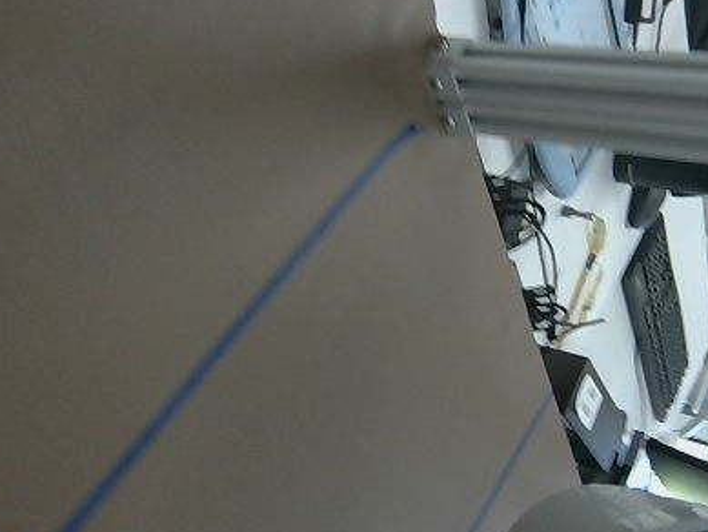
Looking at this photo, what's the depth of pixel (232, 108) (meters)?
Around 0.42 m

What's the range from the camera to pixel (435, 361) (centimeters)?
Around 57 cm

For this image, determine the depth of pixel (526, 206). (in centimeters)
Around 86 cm

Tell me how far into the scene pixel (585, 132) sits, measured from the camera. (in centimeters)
Around 55 cm

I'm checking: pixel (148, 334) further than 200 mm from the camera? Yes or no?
Yes

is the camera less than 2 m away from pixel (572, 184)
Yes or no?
Yes

